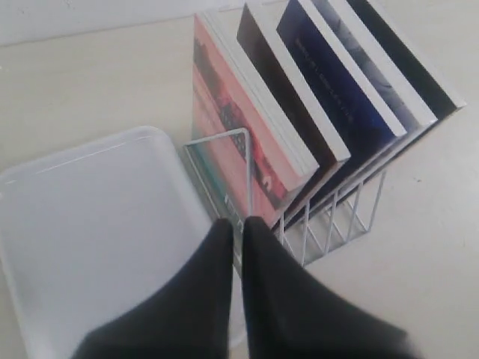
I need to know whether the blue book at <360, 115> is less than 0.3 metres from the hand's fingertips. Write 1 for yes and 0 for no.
1
